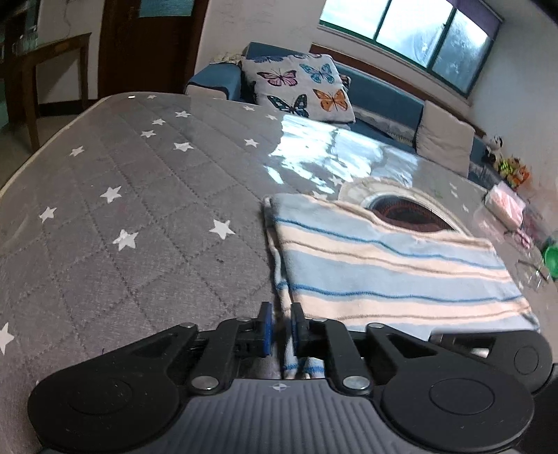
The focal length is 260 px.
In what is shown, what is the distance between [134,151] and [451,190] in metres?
0.614

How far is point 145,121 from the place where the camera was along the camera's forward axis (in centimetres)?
34.0

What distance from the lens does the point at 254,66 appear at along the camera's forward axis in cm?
123.3

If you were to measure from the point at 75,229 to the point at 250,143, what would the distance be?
26.3 centimetres

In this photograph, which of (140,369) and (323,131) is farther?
(323,131)

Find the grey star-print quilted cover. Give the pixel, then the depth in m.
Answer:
(122, 195), 0.229 m

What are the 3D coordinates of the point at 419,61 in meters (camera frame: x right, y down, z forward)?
(1.480, -1.981, 1.962)

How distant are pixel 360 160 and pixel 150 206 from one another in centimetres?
35.0

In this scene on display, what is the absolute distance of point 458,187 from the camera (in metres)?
0.531

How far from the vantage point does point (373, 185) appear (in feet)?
1.245

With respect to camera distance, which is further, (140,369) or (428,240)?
(428,240)

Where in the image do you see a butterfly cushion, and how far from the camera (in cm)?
[299, 87], 125.6 cm

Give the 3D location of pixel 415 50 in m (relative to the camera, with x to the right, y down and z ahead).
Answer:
(1.418, -2.068, 1.870)

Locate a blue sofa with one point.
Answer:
(383, 94)

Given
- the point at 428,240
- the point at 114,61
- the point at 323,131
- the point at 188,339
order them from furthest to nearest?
the point at 114,61 → the point at 323,131 → the point at 428,240 → the point at 188,339

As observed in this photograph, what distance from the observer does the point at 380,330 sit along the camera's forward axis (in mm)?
92

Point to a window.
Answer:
(412, 31)

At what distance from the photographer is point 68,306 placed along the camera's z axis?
143mm

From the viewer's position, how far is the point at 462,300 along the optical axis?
10.25 inches

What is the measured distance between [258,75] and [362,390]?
1537 millimetres

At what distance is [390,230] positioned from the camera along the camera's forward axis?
0.996ft
